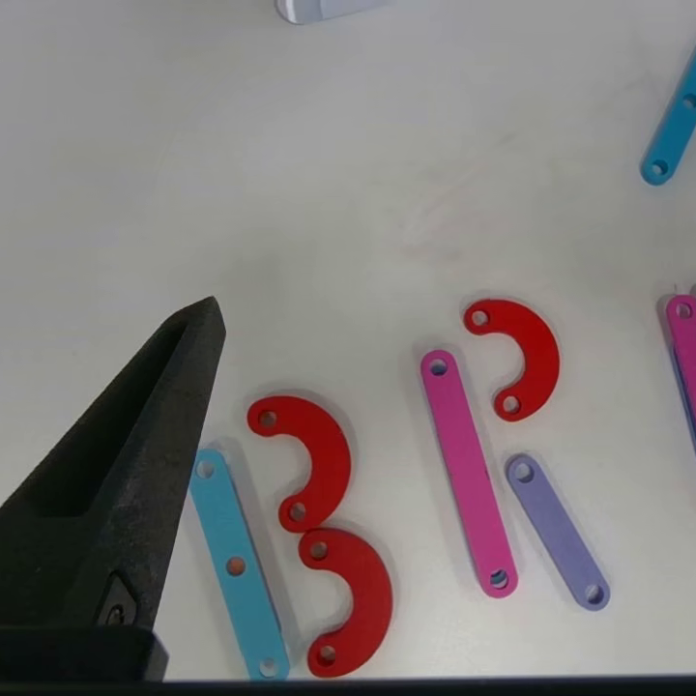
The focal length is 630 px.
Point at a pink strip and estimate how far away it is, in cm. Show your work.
Position in the image: (439, 365)
Edge pixels: (434, 350), (503, 596)
Span in pixels = √((503 − 434)² + (596 − 350)²) = 255 px
Real span ≈ 13.2 cm
Distance = focal length × real span ÷ span in pixels = 630 × 13.2 ÷ 255 = 32.6 cm
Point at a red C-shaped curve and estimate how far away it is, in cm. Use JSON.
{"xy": [293, 417], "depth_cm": 32.7}
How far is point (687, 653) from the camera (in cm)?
32.5
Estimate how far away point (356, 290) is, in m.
0.35
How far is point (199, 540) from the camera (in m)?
0.32
